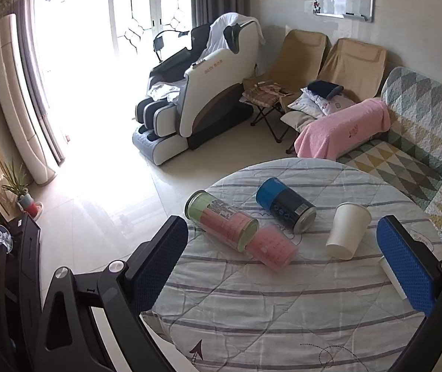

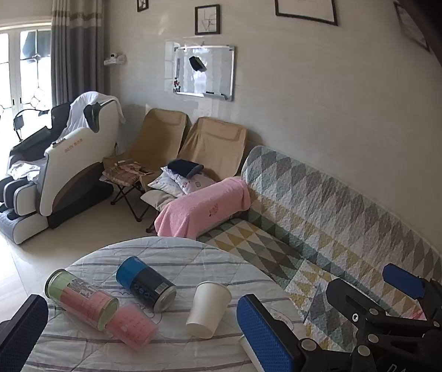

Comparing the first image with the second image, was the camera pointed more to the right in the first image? no
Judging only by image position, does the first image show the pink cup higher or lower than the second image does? higher
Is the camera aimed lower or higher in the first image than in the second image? lower
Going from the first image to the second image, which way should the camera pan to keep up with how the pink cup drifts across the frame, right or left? left
